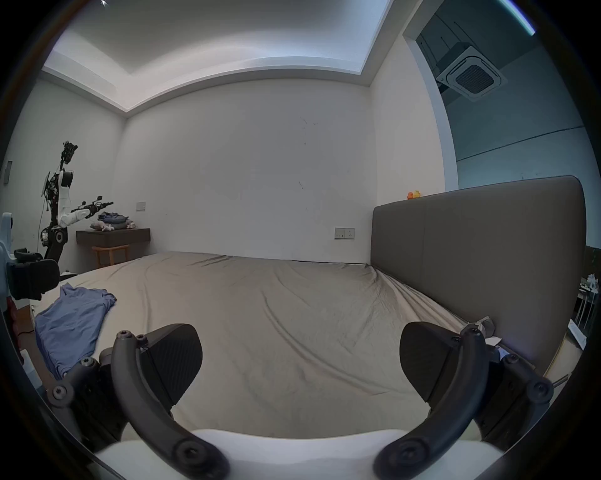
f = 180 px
- the point at (449, 194) depth value: 0.514 meters
- farther from viewpoint the point at (408, 222) vs the point at (219, 297): the point at (408, 222)
- the point at (297, 131) camera depth: 1.377 meters
- the point at (426, 160) camera depth: 0.700 meters
- the point at (367, 322) camera range: 0.492 meters
- point-to-point distance the point at (367, 322)–the point at (219, 297): 0.599 meters
- d(the point at (297, 131), the point at (426, 160)): 1.100 meters
- the point at (408, 222)–the point at (449, 194) distance: 0.343 meters
